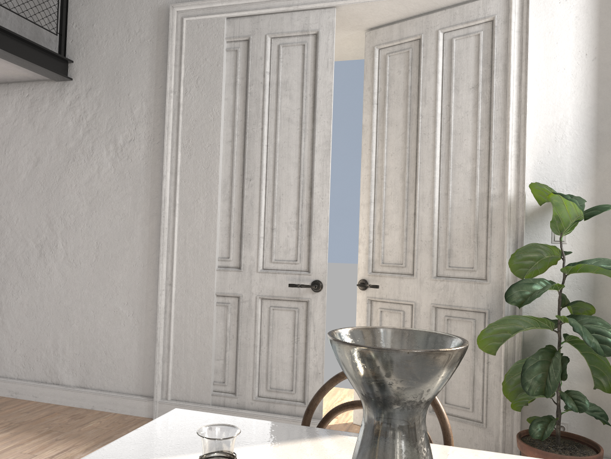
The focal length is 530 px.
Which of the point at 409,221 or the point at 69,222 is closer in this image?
the point at 409,221

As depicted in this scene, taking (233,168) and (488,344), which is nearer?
(488,344)

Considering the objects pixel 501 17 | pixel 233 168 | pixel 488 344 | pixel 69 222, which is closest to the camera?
pixel 488 344

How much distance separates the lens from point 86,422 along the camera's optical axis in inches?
141

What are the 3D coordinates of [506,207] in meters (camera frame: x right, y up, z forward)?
(1.18, 0.15, 3.09)

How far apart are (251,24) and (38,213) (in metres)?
2.17

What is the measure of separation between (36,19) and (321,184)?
2706 millimetres

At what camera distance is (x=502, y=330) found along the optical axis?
9.40 feet

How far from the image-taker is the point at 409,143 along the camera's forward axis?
3.57 metres

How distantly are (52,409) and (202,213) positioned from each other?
1808 mm

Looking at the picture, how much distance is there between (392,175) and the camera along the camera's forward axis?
3.64 m

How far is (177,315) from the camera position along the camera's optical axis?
12.2ft

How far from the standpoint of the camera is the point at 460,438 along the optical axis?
3.24 m

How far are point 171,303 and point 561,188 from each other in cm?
261

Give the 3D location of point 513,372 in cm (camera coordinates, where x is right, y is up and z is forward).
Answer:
(114, -76, 289)

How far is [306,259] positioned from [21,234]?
7.63 ft

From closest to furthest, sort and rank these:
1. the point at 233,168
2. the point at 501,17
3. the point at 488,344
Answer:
1. the point at 488,344
2. the point at 501,17
3. the point at 233,168

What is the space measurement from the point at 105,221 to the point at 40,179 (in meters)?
0.69

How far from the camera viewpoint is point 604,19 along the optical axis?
9.80 ft

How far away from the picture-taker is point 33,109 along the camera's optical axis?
4.15m

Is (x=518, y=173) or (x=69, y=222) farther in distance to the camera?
(x=69, y=222)

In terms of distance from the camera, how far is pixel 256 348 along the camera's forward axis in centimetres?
355

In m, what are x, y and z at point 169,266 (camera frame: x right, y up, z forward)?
(-0.96, -0.23, 3.74)
